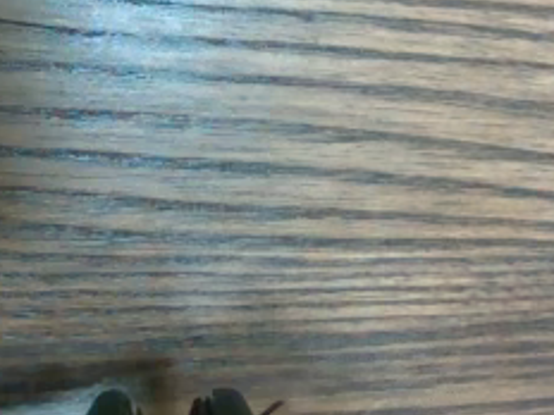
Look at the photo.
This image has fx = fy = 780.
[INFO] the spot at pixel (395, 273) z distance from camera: 4.8 inches
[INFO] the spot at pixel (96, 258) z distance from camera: 4.0 inches
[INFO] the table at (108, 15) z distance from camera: 3.8 inches
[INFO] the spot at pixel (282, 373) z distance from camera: 4.6 inches
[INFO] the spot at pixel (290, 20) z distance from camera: 4.2 inches
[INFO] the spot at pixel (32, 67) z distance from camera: 3.7 inches
